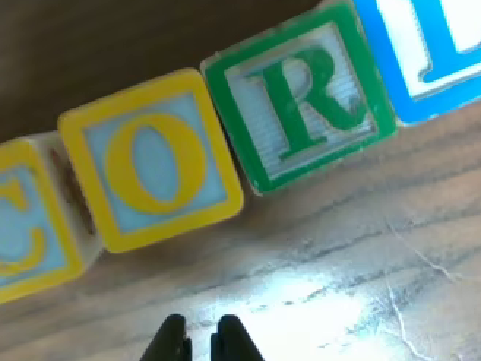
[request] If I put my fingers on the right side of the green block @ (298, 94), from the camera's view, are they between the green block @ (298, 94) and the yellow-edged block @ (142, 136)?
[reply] no
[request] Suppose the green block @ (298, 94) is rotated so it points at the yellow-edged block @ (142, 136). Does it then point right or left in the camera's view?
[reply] left
